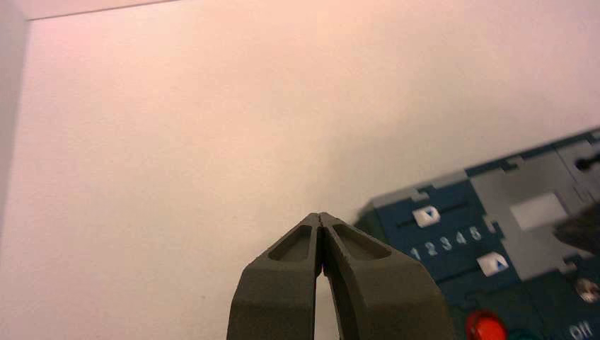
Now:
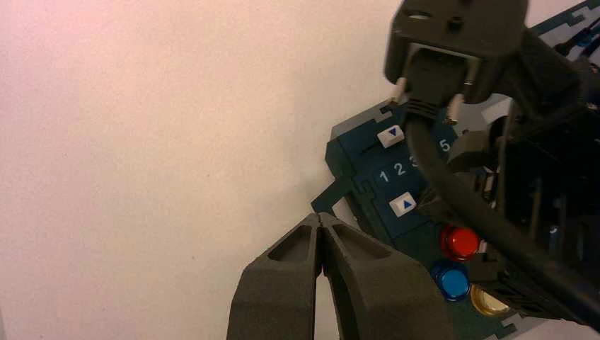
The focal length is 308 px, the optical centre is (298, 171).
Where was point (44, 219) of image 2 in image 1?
[65, 232]
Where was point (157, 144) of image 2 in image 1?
[193, 179]
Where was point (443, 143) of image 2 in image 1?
[473, 230]
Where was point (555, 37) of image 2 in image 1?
[581, 154]
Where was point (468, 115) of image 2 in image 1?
[496, 207]
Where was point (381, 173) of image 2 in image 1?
[413, 250]
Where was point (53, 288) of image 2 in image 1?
[53, 305]
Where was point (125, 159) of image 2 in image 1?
[159, 187]
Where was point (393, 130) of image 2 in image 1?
[429, 211]
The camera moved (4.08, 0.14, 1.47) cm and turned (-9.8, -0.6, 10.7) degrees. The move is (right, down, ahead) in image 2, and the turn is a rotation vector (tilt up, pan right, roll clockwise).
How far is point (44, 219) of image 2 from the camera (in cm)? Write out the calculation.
In image 1: (65, 232)
Lens distortion: small
Corrected for the turn = (65, 232) rotated by (9.8, 0.6, -10.7) degrees = (87, 219)
Shift in x = 87 − 44 = 43 px
Pixels from centre = 87 − 298 = -211 px
Depth = (focal length × move right − pixels from centre × move ahead) / shift = (308 × 4.08 − (-211) × 1.47) / 43 = (1256.64 − (-310.17)) / 43 = 1566.81 / 43 = 36.4 cm
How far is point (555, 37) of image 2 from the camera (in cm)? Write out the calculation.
In image 1: (581, 154)
Lens distortion: small
Corrected for the turn = (581, 154) rotated by (9.8, 0.6, -10.7) degrees = (585, 44)
Shift in x = 585 − 555 = 30 px
Pixels from centre = 585 − 298 = 287 px
Depth = (focal length × move right − pixels from centre × move ahead) / shift = (308 × 4.08 − 287 × 1.47) / 30 = (1256.64 − 421.89) / 30 = 834.75 / 30 = 27.8 cm
